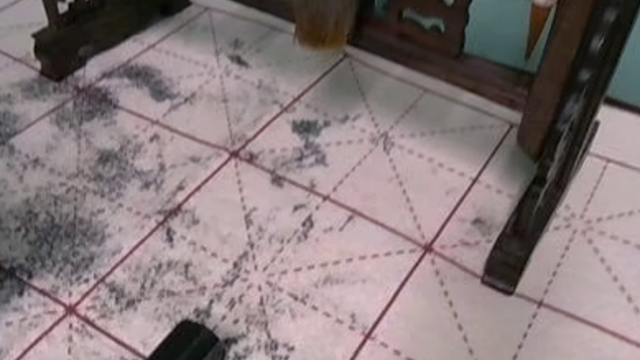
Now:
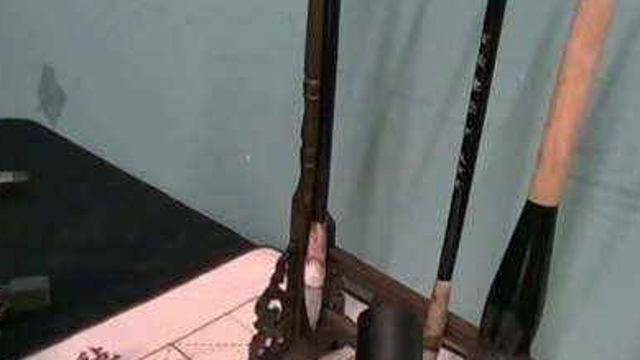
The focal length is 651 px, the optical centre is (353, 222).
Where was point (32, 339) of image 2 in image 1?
out of view
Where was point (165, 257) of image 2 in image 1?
out of view
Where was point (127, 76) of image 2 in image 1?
out of view
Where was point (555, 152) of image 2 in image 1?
out of view
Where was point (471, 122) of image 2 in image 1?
out of view
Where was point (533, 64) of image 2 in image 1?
out of view
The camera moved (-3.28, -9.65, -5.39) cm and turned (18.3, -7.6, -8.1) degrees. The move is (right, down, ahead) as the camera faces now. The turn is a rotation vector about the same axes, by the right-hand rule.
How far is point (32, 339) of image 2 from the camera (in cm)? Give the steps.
Match in image 1: out of view, so can't triangulate
Depth by eye ≈ 44.8 cm
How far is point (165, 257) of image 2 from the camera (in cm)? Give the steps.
Match in image 1: out of view, so can't triangulate
Depth by eye ≈ 54.5 cm
